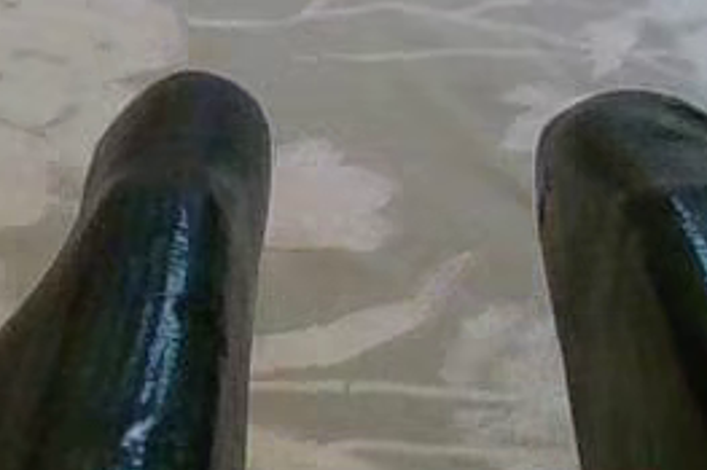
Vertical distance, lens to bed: 27.0 centimetres
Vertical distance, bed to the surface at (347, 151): 0.0 centimetres
